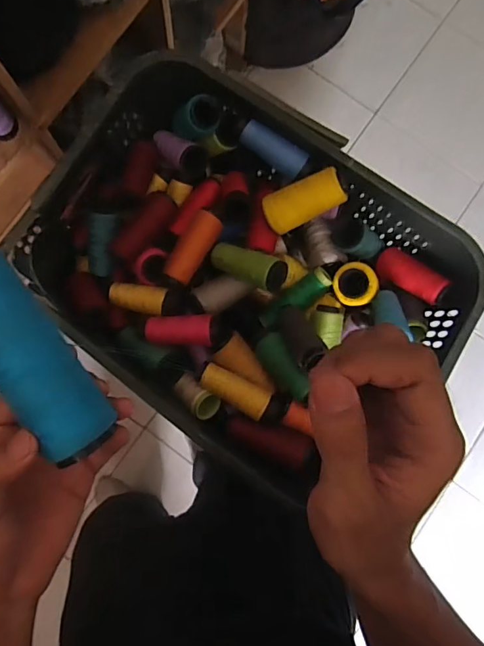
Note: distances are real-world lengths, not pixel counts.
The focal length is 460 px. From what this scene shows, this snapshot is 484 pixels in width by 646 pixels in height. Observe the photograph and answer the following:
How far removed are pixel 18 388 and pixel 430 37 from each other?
1.689 m

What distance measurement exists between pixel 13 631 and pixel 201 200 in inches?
21.80

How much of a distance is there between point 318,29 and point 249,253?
3.374 ft

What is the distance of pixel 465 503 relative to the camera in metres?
1.464

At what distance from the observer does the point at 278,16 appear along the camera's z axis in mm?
1260

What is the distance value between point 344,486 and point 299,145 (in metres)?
0.526

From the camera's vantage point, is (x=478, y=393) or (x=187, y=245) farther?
(x=478, y=393)

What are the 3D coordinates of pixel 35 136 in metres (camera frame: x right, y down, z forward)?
(-0.334, -0.301, 0.730)

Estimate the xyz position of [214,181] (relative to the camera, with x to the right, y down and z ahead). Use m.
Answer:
(-0.042, -0.211, 0.682)

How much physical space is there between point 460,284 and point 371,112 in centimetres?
100.6

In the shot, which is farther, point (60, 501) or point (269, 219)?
point (269, 219)

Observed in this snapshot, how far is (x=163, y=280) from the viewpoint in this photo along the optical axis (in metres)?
0.632

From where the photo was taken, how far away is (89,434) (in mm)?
231

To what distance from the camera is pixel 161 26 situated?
0.839 meters

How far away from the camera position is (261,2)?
1.257 meters

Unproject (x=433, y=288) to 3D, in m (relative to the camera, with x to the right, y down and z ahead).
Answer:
(0.259, -0.047, 0.633)

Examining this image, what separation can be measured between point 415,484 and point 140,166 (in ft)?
1.908

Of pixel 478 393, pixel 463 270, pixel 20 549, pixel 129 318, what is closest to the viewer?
pixel 20 549

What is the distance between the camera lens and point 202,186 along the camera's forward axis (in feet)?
2.234

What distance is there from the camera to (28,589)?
266 millimetres

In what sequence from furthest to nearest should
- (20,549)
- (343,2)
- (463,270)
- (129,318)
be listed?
(343,2), (129,318), (463,270), (20,549)

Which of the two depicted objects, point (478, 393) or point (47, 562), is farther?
point (478, 393)

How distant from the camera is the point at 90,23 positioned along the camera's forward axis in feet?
2.357
